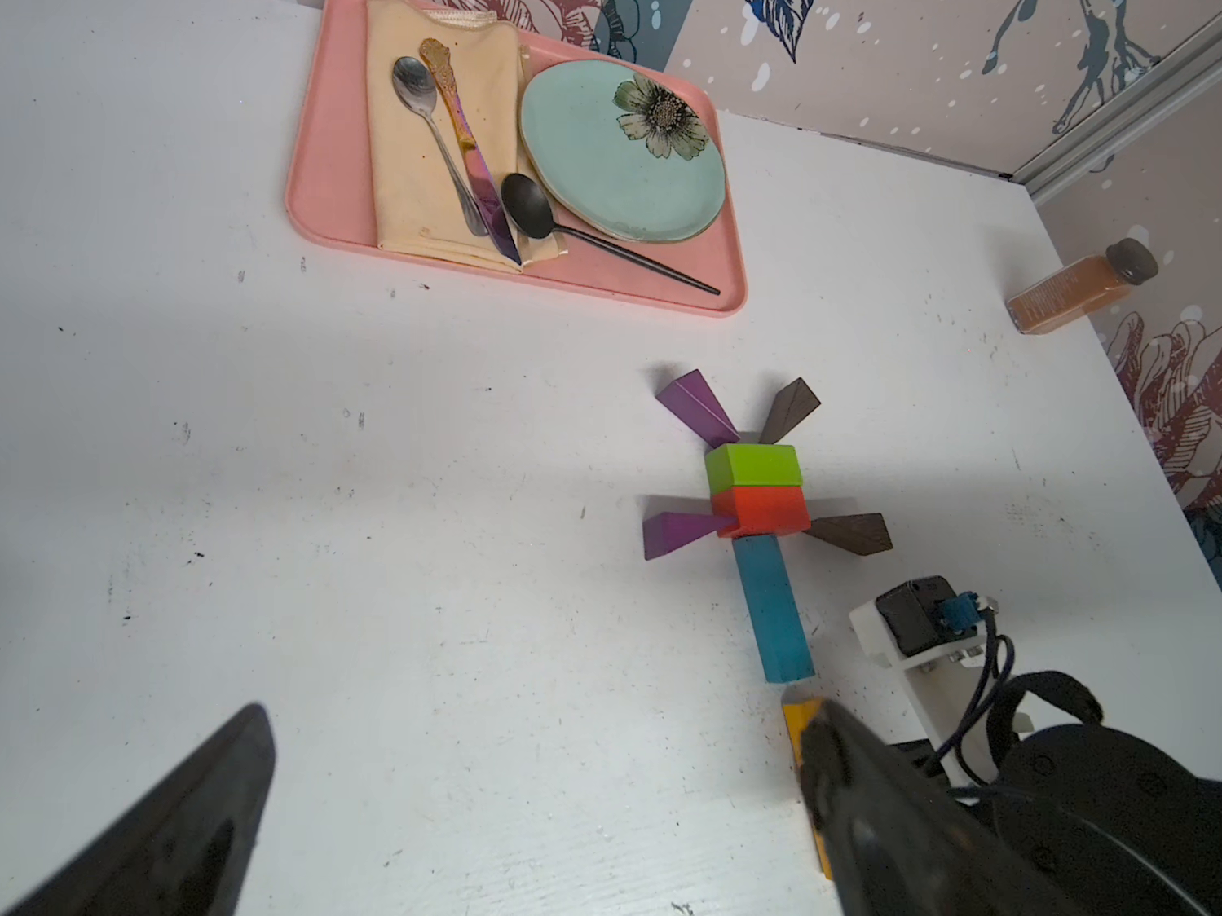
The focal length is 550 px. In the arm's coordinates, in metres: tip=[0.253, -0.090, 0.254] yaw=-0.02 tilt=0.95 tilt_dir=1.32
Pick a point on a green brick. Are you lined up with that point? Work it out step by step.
Green brick: at (744, 465)
Going straight down, the gripper lands at: (403, 708)
Offset right in the image: about 0.223 m
Offset up in the image: about 0.144 m
Image right, in the arm's axes = (cos(yaw), sin(yaw)) = (cos(-0.02), sin(-0.02)) = (1.000, -0.020)
Image up, in the arm's axes = (-sin(yaw), cos(yaw)) = (0.020, 1.000)
Move = offset right * image right + offset up * image up = 0.223 * (1.000, -0.020) + 0.144 * (0.020, 1.000) = (0.226, 0.140) m
New position = tip + move = (0.253, -0.090) + (0.226, 0.140) = (0.479, 0.050) m
Length of the move = sqrt(0.226^2 + 0.140^2) = 0.266 m
Lined up (within 0.02 m)? 0.266 >= 0.02, so no
